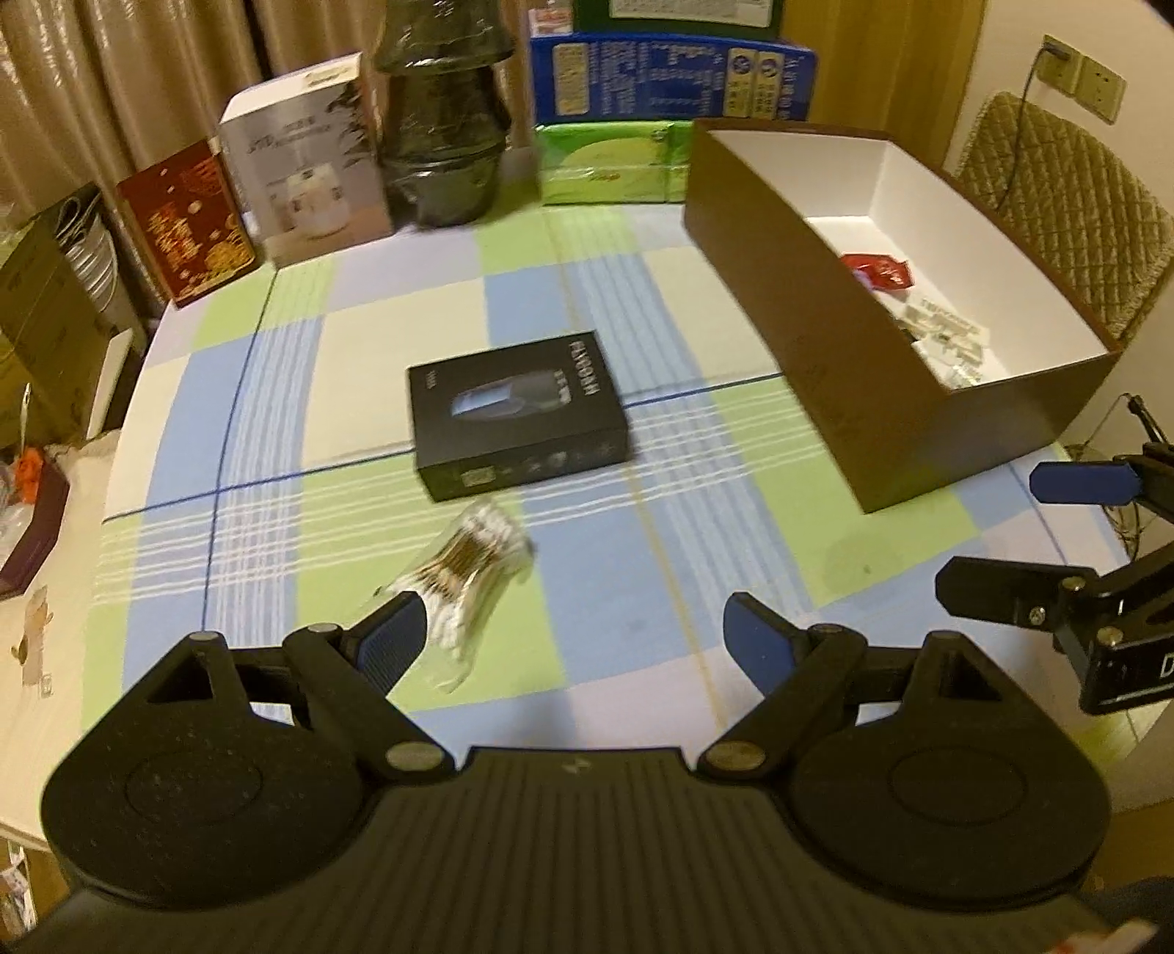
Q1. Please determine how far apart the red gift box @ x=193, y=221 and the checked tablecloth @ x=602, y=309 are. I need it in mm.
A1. 414 mm.

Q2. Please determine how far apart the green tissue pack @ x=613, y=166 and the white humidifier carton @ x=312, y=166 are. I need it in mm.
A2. 294 mm.

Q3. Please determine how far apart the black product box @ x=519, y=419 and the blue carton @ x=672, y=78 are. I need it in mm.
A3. 374 mm.

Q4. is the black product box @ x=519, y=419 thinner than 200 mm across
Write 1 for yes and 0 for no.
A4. 1

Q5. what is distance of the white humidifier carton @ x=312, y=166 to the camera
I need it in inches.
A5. 16.3 in.

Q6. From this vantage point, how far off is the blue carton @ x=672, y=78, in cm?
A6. 41.5 cm.

